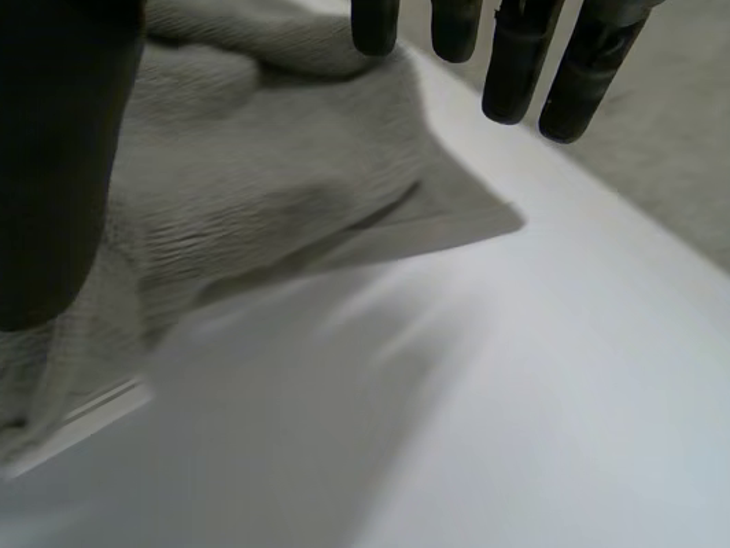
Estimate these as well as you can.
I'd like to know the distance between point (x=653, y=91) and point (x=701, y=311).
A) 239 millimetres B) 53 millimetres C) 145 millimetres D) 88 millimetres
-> A
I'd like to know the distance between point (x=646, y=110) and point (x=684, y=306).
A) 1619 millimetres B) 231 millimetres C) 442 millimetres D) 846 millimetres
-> B
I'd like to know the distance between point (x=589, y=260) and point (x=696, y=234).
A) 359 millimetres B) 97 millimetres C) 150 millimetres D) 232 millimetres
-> D
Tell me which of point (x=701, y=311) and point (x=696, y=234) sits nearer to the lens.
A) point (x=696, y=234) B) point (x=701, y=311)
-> B
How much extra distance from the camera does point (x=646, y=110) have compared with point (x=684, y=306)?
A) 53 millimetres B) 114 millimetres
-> B
